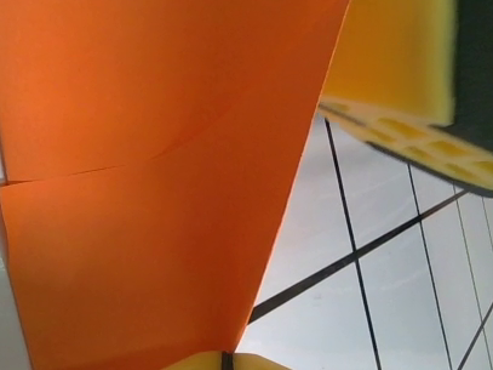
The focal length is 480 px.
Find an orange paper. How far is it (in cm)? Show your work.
Location: (159, 41)
Endpoints: (5, 163), (309, 121)
Size in pixels = √((309 - 5)² + (163 - 121)²) = 307 px
Real size ≈ 6.6 cm
Distance = focal length · real size / size in pixels = 480 · 6.6 / 307 = 10.3 cm
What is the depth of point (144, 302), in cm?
10.8
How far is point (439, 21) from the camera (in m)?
0.09
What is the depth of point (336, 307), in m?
0.19
